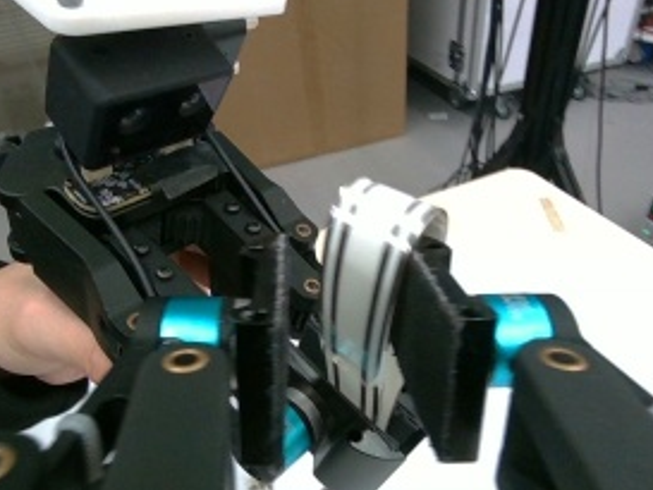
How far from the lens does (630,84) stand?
2.253m

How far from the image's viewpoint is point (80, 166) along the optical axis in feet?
0.483

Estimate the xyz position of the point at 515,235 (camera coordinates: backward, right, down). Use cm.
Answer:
(-51.3, 18.0, -0.9)

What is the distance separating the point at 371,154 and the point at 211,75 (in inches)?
71.30

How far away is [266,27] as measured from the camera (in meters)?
1.621

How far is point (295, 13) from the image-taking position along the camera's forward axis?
1625mm

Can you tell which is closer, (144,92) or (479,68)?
(144,92)

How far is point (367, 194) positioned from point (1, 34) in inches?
90.96

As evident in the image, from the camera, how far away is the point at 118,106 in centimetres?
13.1

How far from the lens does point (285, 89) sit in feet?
5.755

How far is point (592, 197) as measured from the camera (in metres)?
1.675

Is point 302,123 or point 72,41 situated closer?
point 72,41

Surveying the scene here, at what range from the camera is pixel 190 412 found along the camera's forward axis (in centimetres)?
5.6

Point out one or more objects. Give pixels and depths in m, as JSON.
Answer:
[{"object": "strap", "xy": [364, 292], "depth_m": 0.116}]

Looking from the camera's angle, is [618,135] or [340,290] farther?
[618,135]

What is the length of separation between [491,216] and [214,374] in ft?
1.688

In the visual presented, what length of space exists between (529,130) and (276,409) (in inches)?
53.72

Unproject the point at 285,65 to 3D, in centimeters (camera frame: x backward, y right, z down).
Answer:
(-170.9, -13.7, -58.7)
